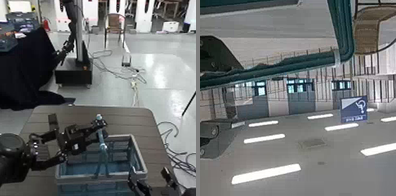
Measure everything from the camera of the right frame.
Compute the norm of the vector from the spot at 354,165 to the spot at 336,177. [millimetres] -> 531 mm.
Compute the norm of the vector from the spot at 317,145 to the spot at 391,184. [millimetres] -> 2212 mm.
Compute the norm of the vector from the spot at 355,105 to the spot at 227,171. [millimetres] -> 3096 mm.
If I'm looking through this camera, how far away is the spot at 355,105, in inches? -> 155.6 in.
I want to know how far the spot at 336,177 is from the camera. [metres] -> 3.014 m.
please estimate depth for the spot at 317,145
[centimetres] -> 459.0 cm.
